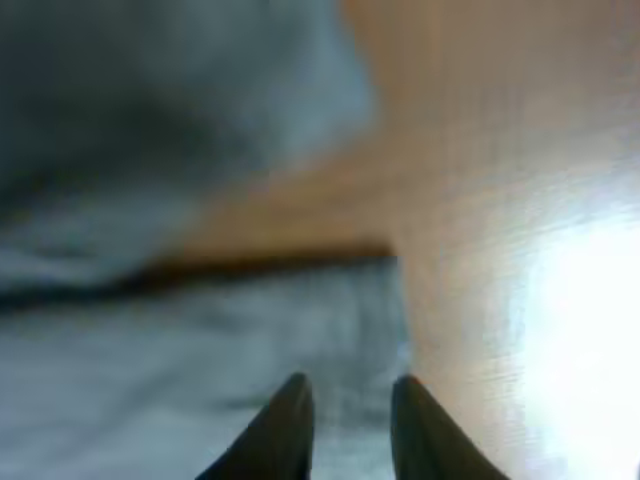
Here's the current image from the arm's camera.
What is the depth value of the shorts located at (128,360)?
17.8 cm
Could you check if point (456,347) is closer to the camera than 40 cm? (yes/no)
Yes
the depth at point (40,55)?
13.9 cm
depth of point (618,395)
15.7 cm
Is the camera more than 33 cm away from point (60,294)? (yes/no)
No
